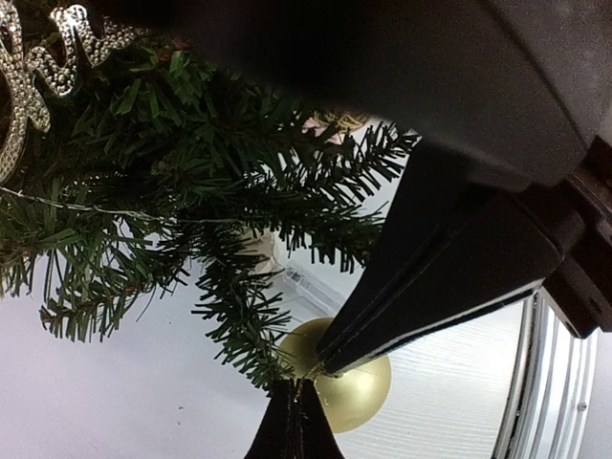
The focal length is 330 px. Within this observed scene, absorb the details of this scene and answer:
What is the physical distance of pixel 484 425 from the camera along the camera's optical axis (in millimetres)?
260

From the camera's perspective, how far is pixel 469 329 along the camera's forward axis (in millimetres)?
305

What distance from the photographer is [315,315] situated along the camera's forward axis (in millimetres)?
326

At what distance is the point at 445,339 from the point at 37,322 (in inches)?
20.25

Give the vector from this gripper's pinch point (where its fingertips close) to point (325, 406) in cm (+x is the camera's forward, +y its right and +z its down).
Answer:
(2.3, 1.2, 2.0)

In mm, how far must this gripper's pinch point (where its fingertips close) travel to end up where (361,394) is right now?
42

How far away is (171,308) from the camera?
33.8cm

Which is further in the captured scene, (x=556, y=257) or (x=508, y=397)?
(x=508, y=397)

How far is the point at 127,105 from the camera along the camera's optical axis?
64 millimetres

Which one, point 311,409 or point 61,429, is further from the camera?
point 61,429

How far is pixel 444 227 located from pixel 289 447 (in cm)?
6.3

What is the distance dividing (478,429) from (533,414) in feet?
0.229

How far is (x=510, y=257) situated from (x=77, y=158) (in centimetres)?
10.9

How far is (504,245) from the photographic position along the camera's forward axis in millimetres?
60

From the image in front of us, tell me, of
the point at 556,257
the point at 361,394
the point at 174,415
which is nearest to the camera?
the point at 556,257

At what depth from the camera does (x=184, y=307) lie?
0.338 meters

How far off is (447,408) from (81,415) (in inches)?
16.35

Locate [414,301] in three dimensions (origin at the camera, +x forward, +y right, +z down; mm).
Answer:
(78, 30, 20)

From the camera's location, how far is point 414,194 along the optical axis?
0.257 feet

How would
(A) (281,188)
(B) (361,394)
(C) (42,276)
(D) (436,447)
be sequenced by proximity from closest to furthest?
(B) (361,394), (A) (281,188), (D) (436,447), (C) (42,276)

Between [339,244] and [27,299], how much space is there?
0.471 metres

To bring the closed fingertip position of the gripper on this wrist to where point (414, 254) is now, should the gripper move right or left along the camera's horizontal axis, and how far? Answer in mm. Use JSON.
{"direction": "right", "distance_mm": 30}

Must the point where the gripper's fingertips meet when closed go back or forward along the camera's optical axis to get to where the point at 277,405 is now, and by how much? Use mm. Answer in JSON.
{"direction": "back", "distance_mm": 18}

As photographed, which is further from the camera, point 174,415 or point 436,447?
point 174,415

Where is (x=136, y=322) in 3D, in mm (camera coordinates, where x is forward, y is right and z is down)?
(334, -185, 113)

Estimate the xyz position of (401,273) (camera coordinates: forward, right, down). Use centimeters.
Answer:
(8.0, 2.7, 1.2)

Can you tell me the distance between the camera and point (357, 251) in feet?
0.451
